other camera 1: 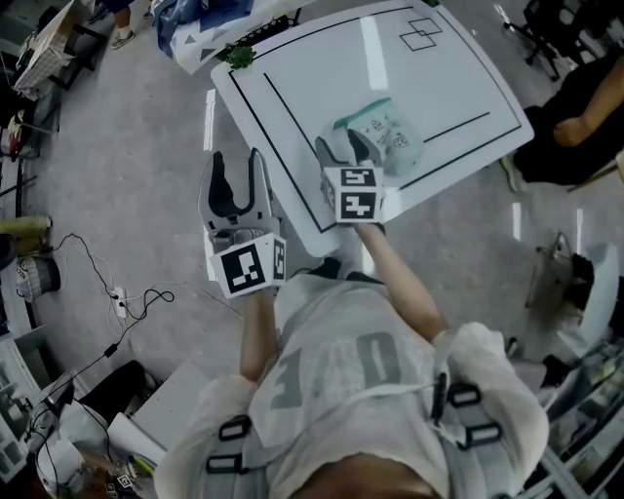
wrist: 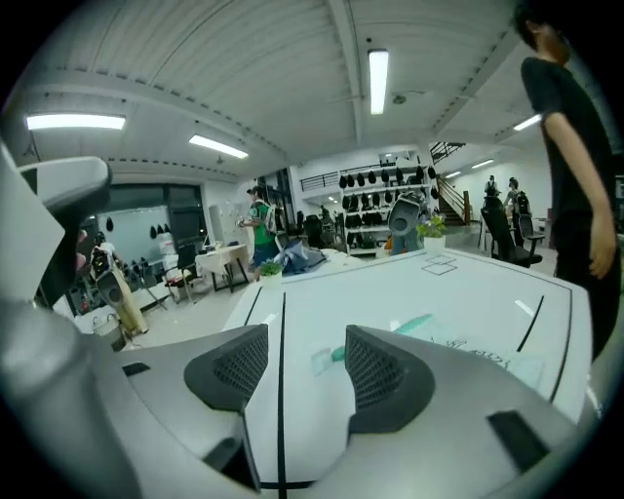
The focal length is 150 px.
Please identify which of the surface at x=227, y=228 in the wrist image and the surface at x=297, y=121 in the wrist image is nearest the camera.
the surface at x=297, y=121 in the wrist image

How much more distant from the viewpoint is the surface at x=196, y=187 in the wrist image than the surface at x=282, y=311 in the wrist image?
2.93 metres

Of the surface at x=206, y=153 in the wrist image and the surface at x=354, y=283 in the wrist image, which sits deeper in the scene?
the surface at x=206, y=153 in the wrist image

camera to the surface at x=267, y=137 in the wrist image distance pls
2.48 metres

